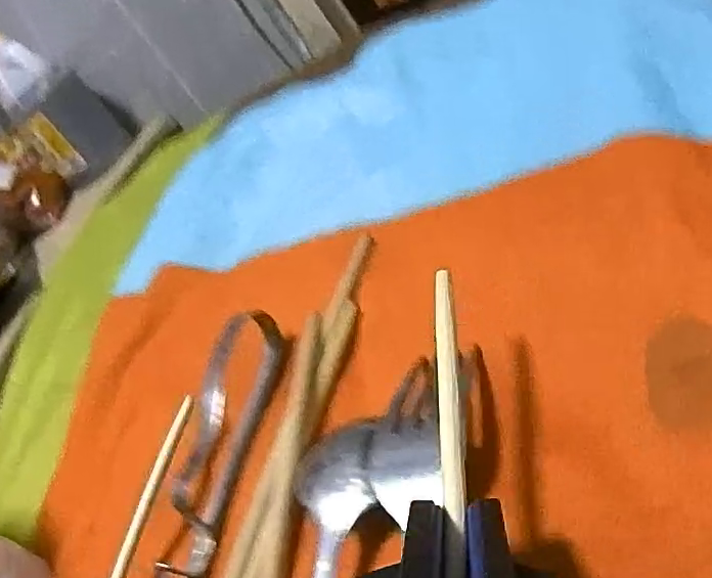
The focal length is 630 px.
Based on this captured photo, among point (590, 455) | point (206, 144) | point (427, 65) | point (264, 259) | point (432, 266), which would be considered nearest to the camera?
point (590, 455)

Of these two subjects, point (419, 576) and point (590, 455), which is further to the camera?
point (590, 455)

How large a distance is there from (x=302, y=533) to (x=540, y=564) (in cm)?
7.3

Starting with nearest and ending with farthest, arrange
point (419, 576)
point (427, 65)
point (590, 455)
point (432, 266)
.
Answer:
point (419, 576), point (590, 455), point (432, 266), point (427, 65)

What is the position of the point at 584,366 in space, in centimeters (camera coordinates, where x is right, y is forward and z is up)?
(5.8, 15.2, -1.9)

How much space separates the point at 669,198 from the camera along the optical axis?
0.535 ft

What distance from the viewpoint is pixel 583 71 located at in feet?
0.753

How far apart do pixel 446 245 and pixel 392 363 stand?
48 millimetres

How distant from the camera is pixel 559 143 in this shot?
0.691ft

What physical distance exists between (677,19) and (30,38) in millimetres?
805

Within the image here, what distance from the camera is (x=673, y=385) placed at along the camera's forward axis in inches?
5.21

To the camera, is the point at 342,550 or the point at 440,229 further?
the point at 440,229

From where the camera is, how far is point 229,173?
1.166 feet

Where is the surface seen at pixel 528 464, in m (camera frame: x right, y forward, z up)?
(0.041, 0.143, -0.042)

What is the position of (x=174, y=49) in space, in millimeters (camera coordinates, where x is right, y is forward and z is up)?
(-231, 721, 298)

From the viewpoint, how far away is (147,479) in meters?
0.234

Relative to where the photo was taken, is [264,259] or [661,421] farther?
[264,259]

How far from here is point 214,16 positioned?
68.4cm

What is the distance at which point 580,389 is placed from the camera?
0.486ft

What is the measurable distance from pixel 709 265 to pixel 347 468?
0.109 metres

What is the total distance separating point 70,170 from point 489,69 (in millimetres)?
650

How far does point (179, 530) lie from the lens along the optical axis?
20.4 cm

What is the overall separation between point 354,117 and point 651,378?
0.741 ft
